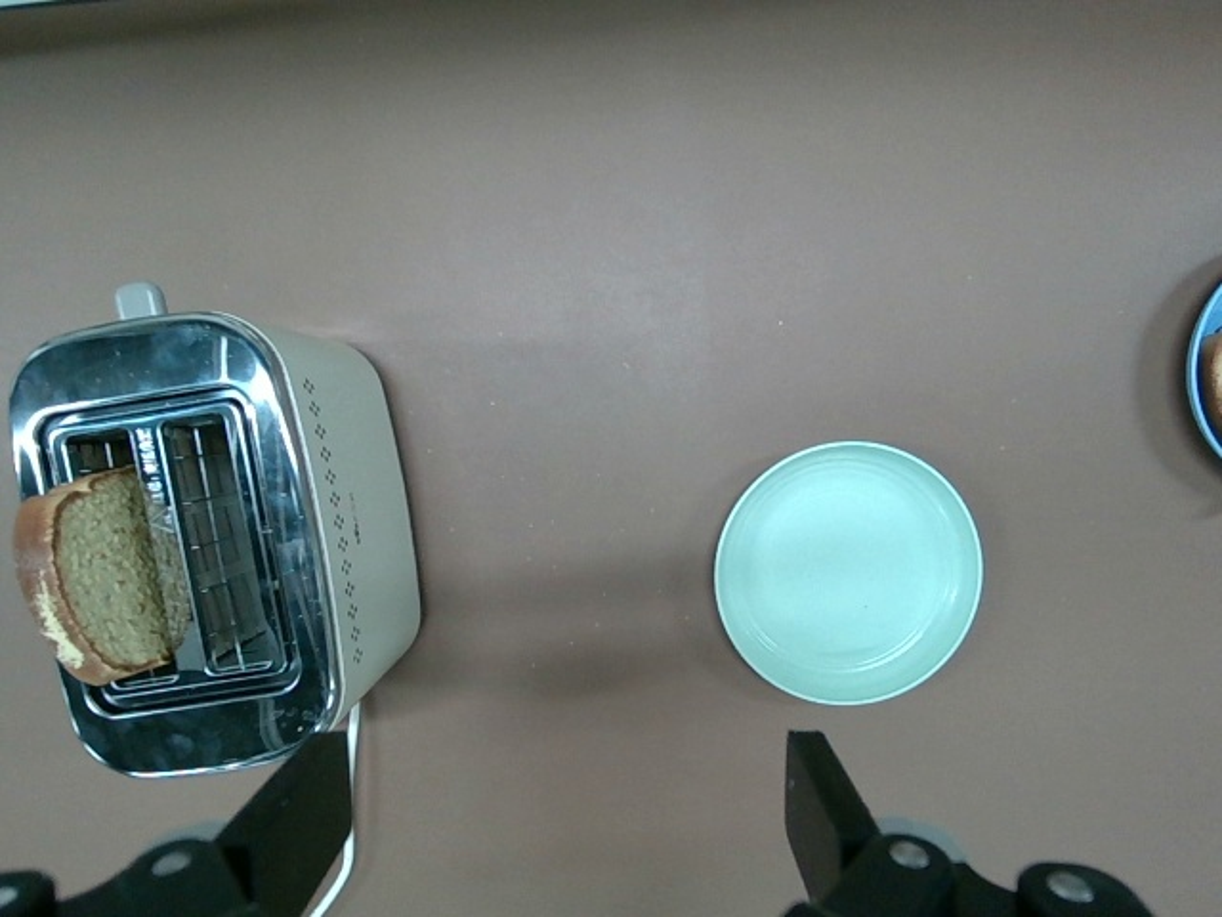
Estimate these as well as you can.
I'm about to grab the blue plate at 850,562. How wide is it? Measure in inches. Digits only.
7.8
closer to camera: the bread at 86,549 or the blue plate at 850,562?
bread
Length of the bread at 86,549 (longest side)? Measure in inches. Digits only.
3.9
